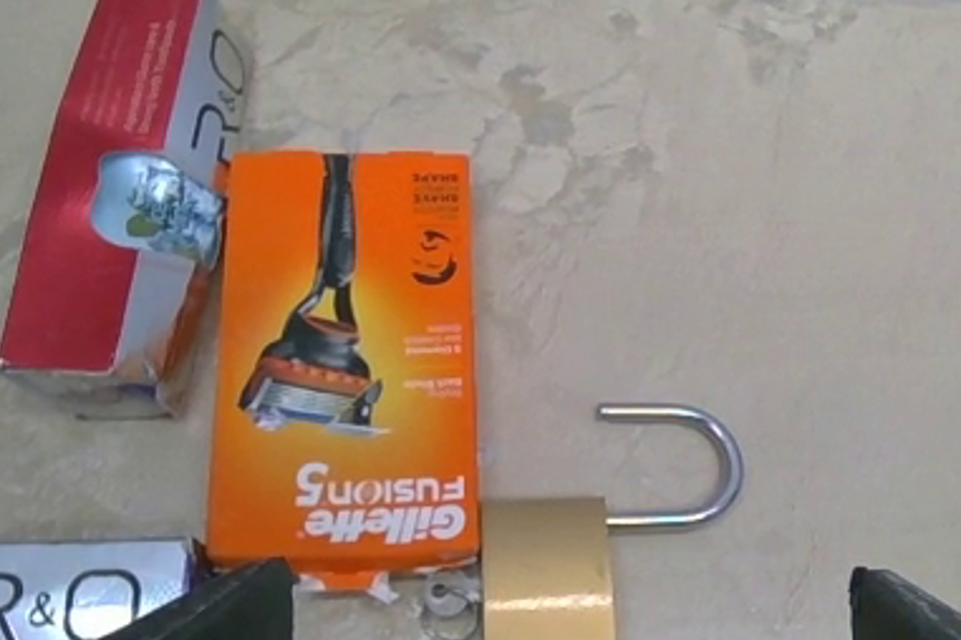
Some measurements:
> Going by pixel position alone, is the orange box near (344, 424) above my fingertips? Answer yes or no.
Yes
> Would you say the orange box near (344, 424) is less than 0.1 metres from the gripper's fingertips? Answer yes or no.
No
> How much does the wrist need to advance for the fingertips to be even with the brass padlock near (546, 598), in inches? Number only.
4.8
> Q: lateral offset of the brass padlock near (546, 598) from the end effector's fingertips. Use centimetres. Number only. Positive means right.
-2.0
